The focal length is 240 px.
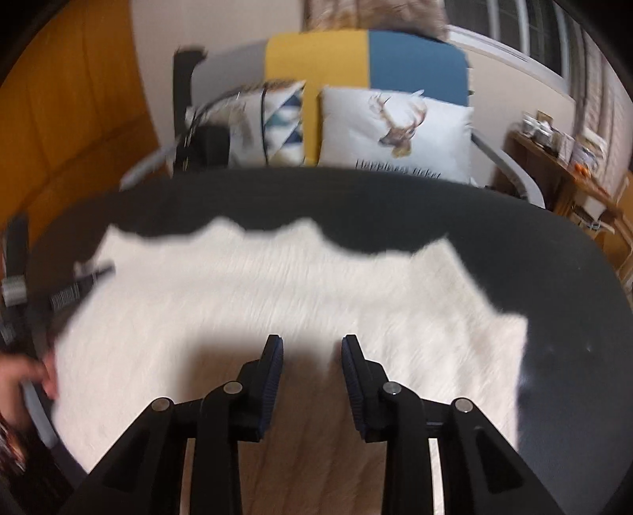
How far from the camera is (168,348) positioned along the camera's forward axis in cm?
13.3

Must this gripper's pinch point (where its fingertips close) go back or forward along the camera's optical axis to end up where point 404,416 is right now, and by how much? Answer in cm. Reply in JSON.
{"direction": "back", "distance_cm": 6.9}

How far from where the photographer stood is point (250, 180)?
363 mm

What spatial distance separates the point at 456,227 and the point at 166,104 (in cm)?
156.9

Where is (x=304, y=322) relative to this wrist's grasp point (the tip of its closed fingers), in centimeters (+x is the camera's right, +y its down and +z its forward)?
(-0.6, -0.8, 1.7)

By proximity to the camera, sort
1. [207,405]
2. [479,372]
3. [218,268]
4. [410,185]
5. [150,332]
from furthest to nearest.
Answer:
[410,185]
[218,268]
[150,332]
[479,372]
[207,405]

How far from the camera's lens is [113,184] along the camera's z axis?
910 mm

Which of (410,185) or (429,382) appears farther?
(410,185)

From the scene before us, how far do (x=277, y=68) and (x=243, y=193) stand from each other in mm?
705

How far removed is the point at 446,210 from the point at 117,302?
382mm

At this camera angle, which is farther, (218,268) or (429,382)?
(218,268)

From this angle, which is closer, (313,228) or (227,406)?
(227,406)

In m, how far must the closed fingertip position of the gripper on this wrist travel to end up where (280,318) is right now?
0.031

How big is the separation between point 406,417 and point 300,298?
0.372 ft

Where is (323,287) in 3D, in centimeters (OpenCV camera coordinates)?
(0.8, 0.8, 17.4)

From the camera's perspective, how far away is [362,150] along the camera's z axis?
0.659 meters

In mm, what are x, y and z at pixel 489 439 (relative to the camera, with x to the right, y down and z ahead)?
(53, 49, 45)

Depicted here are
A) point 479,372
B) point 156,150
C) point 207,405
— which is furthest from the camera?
point 156,150

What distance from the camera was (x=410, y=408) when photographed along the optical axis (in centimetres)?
6.4

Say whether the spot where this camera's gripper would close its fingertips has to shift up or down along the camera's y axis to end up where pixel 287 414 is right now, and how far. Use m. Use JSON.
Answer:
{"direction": "down", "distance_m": 0.027}

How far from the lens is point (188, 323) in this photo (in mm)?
148

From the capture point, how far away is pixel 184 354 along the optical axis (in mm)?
130

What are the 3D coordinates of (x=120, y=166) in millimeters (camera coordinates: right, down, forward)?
(-1061, -607, 928)

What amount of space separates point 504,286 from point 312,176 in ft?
0.982

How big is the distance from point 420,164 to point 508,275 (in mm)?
573

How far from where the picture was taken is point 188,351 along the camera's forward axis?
5.17 inches

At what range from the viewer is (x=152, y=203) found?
37.0 centimetres
